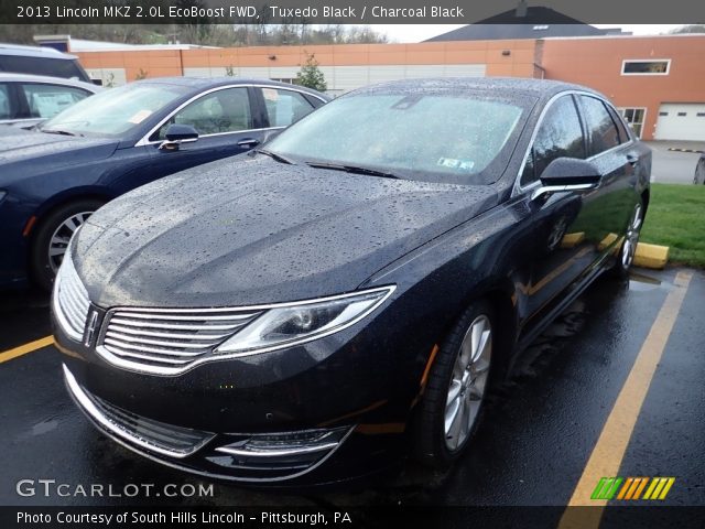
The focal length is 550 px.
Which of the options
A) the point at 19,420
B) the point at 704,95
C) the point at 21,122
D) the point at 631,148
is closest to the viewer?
the point at 19,420

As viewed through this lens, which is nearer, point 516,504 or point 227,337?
point 227,337

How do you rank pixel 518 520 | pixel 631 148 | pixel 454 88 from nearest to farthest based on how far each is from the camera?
1. pixel 518 520
2. pixel 454 88
3. pixel 631 148

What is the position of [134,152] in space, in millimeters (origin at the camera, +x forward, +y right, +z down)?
(4461, -1755, -902)

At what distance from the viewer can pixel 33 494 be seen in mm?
2248

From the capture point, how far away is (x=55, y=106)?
23.1 feet

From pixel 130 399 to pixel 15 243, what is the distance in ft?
7.88

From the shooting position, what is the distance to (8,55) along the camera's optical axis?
834 cm

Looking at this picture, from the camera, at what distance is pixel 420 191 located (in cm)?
262

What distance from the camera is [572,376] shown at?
3328mm

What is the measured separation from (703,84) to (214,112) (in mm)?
38295

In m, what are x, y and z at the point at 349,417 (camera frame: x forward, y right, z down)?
(1.87, -0.01, 0.52)

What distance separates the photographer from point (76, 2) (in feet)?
99.1

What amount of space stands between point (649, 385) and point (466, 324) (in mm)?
1708

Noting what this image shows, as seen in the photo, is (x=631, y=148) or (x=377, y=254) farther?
(x=631, y=148)

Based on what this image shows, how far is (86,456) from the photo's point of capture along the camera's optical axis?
96.7 inches

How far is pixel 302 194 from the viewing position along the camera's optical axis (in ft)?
8.57

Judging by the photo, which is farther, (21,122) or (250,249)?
(21,122)

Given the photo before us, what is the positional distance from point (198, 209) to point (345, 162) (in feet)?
2.96

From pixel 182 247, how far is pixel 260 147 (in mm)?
1680

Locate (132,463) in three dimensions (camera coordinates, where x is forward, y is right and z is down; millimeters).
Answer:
(2422, -962, 871)

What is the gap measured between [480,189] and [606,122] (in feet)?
7.51

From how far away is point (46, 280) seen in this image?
12.9ft
